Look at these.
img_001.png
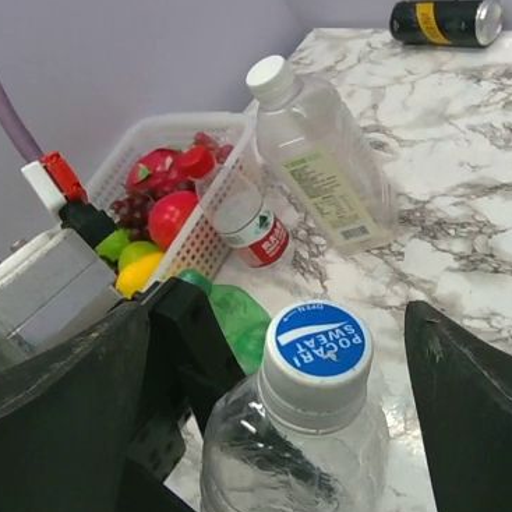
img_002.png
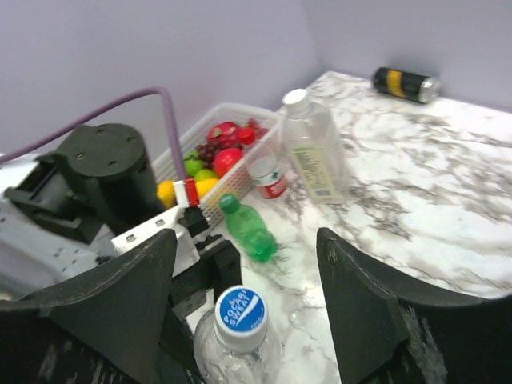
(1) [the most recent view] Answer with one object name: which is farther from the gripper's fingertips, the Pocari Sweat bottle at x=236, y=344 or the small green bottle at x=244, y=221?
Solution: The small green bottle
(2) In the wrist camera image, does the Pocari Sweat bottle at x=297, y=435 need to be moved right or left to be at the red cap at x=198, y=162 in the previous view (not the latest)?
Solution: Left
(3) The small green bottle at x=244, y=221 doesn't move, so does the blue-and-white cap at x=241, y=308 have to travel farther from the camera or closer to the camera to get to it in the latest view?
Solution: Farther
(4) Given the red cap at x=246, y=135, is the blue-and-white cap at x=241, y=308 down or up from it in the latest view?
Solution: Down
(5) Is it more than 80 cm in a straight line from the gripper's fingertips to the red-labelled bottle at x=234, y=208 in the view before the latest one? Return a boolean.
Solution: False
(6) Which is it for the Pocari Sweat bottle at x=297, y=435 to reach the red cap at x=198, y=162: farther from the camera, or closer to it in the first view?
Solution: Farther
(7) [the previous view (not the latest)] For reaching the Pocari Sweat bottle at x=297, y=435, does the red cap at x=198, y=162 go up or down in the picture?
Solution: Down
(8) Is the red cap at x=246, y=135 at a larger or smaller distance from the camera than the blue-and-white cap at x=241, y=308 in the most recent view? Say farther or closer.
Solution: Farther
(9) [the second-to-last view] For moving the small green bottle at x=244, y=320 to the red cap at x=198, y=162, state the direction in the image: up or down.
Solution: Up
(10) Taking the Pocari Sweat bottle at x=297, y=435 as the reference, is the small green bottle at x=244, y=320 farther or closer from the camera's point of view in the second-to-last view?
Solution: Farther
